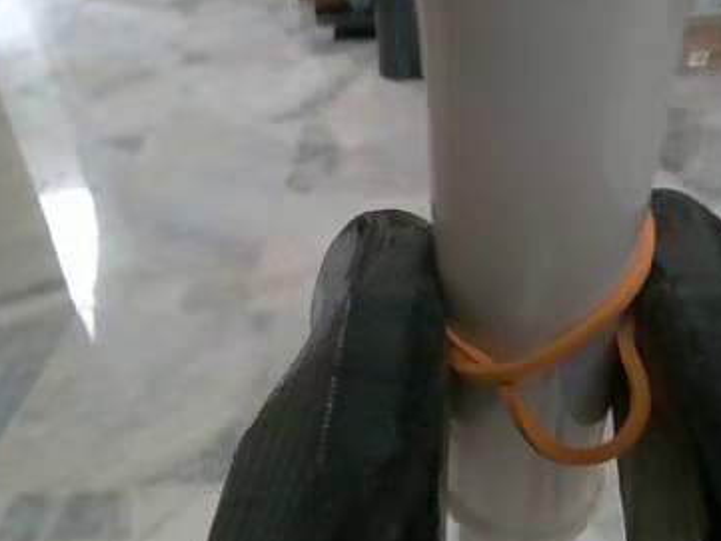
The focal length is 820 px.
Could you tell me how far apart point 130,464 and point 546,494 really are? Measure in inches. No need to be exact.
=> 40 inches
Straight-line distance, point 488,278 to point 130,414? Measure in inches. No need to be exact.
=> 43 inches
What depth would a depth sensor at the camera report for point 452,298? Measure in inches. No need to be exact.
=> 3 inches
Depth-wise, which is further back, point 56,526 or point 576,282?
=> point 56,526
So how much further back is point 546,494 than point 488,278, then? Measure in inches. No need to be exact.
=> 1 inch
Estimate how far from the lens point 130,414 is. Measure in inches. No need to be exact.
=> 44 inches
depth of point 130,464
Measure in inches. No need to be exact.
=> 42 inches
Can you measure point 56,526 to point 452,298? Measure in inches. No need to be exact.
=> 40 inches
